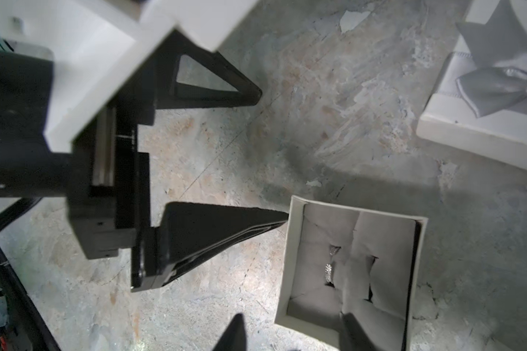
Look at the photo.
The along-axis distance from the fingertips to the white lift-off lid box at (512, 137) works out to 41mm.
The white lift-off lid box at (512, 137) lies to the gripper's right.
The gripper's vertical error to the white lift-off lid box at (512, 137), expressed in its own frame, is 59mm up.
